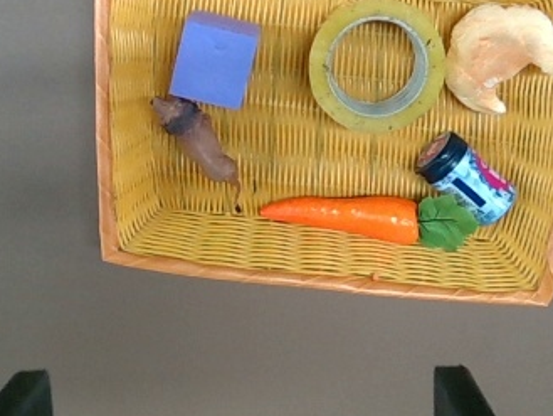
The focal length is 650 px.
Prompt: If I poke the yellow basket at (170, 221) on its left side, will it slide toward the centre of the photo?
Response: yes

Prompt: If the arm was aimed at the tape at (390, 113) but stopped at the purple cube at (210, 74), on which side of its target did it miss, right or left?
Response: left

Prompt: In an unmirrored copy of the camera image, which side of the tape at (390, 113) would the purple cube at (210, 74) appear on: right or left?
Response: left

